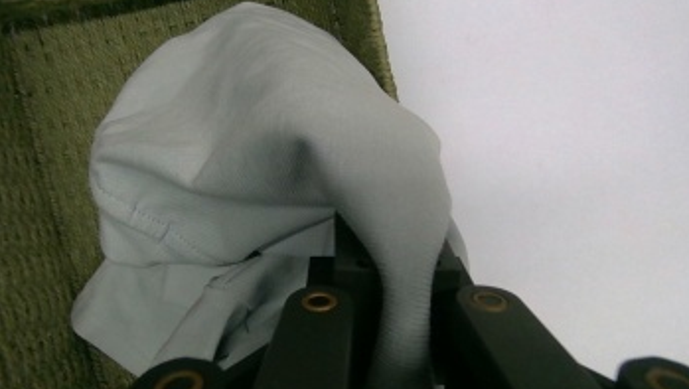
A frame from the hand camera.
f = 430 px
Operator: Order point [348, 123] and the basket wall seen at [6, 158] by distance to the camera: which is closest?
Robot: point [348, 123]
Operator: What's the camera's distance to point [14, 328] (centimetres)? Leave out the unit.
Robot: 25.1
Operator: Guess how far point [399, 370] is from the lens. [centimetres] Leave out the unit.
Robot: 8.3
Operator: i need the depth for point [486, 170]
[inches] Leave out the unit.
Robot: 14.2
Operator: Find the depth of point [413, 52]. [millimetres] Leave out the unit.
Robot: 354
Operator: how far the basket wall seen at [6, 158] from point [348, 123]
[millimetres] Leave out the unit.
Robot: 297
